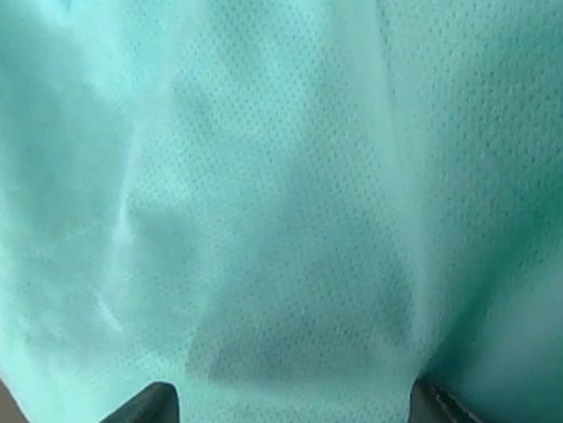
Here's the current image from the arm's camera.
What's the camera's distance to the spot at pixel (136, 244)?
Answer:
Somewhere near 17.1 centimeters.
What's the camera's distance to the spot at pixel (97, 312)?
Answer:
Somewhere near 18.1 centimeters.
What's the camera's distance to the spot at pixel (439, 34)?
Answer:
Somewhere near 11.7 centimeters.
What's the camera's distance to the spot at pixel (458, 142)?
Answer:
Somewhere near 11.9 centimeters.
